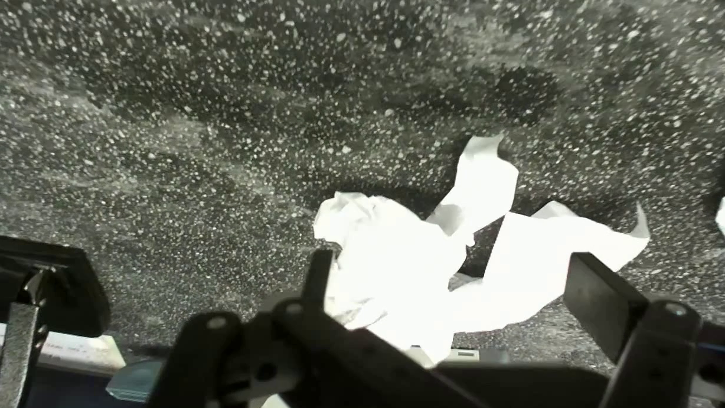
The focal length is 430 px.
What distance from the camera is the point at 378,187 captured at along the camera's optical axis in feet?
0.918

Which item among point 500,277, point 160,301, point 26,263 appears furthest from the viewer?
point 160,301

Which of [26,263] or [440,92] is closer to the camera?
[440,92]

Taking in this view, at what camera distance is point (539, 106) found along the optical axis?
22.5cm

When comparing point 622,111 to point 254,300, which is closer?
point 622,111

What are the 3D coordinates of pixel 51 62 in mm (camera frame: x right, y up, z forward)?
(-168, 76, 238)

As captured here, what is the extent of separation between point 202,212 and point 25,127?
11.6 centimetres

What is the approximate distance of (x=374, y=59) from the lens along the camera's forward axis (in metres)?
0.216

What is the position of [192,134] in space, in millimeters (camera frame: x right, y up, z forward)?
(-102, 42, 263)

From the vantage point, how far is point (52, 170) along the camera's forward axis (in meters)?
0.299

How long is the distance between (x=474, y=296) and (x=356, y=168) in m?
0.134

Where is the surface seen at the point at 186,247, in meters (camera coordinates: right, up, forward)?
(-0.141, -0.035, 0.350)

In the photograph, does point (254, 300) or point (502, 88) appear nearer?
point (502, 88)

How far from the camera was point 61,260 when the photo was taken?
361 millimetres

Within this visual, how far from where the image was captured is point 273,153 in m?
0.267

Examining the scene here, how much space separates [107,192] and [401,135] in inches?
8.41

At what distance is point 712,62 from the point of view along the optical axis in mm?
200

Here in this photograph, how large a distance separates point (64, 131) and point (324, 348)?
26.3 cm

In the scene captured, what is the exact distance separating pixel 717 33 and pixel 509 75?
3.50 inches

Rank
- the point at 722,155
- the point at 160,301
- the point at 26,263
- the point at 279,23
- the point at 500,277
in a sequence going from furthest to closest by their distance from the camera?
the point at 160,301
the point at 26,263
the point at 500,277
the point at 722,155
the point at 279,23

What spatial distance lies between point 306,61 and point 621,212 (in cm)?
21.7

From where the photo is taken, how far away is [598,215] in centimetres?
27.9

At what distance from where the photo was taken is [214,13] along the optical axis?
0.680 ft
